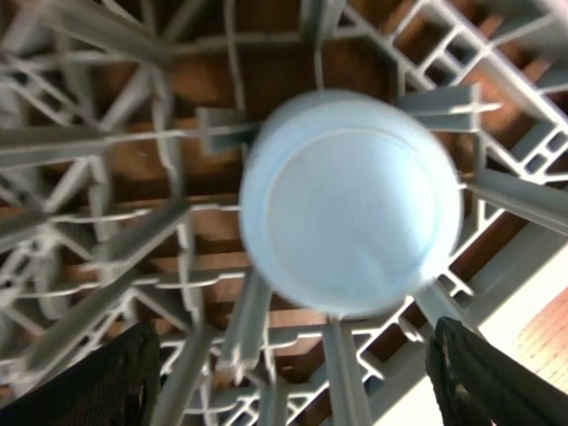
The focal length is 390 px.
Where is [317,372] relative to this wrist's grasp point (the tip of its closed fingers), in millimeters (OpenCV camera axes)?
(19, 59, 129)

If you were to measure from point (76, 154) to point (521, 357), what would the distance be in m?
0.261

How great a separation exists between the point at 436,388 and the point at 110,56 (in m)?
0.183

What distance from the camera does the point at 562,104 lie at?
182 mm

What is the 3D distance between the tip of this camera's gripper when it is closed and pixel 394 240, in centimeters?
3.8

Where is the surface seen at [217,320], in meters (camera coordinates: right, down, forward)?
(-0.037, 0.060, 0.215)

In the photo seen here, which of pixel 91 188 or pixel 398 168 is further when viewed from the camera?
pixel 91 188

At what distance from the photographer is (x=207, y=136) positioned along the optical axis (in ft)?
0.349

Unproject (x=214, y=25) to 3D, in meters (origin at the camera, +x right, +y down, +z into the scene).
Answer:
(-0.033, -0.089, 0.181)

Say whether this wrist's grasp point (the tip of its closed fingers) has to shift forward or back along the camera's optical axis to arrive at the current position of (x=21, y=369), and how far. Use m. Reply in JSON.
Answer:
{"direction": "forward", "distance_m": 0.030}

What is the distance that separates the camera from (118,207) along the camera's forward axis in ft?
0.662

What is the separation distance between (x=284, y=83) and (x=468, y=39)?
0.278ft

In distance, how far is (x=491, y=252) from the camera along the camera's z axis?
20.4cm

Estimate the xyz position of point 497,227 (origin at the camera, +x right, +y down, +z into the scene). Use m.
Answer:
(0.113, 0.008, 0.200)

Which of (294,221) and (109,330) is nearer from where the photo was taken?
(294,221)

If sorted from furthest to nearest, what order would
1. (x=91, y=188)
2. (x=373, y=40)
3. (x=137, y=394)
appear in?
(x=91, y=188), (x=373, y=40), (x=137, y=394)

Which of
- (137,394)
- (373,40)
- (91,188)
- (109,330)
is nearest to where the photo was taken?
(137,394)

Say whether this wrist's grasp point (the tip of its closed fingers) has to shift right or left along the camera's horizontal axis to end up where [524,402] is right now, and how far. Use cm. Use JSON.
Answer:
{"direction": "right", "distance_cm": 3.8}

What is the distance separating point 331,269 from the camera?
98mm

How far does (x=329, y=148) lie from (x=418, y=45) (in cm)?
12.1

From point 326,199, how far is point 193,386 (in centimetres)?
12.7

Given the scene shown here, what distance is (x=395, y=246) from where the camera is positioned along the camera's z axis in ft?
0.313

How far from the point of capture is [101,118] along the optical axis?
0.617 ft

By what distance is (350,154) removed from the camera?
3.59 inches

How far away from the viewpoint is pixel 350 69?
0.608 feet

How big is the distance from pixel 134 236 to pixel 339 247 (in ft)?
0.259

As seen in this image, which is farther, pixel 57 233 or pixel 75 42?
pixel 57 233
